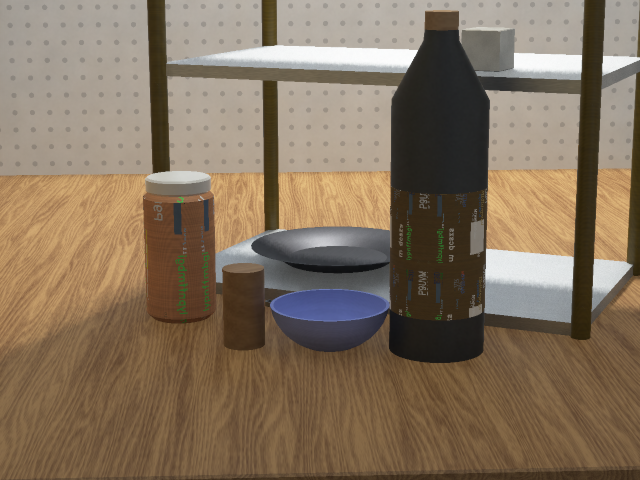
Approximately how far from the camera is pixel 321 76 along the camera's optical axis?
1.31 metres

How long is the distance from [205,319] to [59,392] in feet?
0.79

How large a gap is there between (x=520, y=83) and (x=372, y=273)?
31.3 centimetres

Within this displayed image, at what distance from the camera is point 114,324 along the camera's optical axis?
1299 mm

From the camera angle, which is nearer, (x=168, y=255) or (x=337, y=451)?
(x=337, y=451)

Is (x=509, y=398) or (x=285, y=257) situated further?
(x=285, y=257)

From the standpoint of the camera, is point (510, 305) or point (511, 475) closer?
point (511, 475)

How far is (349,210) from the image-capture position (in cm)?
184.6

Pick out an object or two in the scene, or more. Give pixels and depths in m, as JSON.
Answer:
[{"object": "block", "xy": [489, 48], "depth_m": 1.278}, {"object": "plate", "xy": [328, 248], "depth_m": 1.543}]

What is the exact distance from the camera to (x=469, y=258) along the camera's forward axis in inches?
45.78

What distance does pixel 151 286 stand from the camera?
51.17 inches

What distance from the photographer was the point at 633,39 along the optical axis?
6.992 feet

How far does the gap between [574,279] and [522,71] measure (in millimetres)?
213

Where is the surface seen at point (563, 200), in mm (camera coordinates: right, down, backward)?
(357, -58, -1912)

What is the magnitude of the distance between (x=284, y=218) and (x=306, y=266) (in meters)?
0.36

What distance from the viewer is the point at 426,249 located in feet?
3.79

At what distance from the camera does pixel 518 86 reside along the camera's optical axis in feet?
4.03

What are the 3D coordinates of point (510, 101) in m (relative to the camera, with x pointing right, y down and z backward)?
(0.313, -0.228, -2.145)
